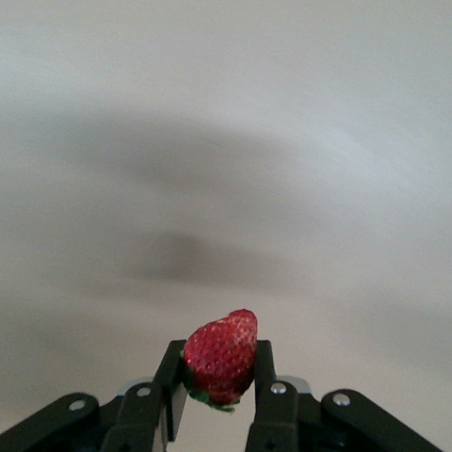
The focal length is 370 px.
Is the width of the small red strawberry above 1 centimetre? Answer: yes
